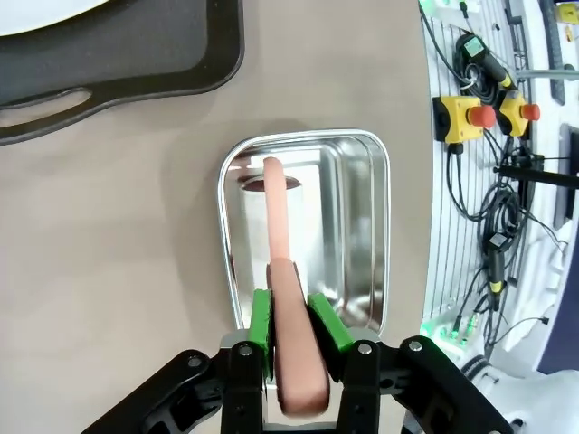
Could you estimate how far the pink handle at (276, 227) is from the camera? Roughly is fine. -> 17 cm
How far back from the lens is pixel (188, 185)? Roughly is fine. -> 23 cm
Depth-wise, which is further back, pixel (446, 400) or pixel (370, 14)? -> Pixel (370, 14)
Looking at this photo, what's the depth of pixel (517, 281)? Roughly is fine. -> 76 cm
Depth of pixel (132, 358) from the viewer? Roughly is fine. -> 23 cm
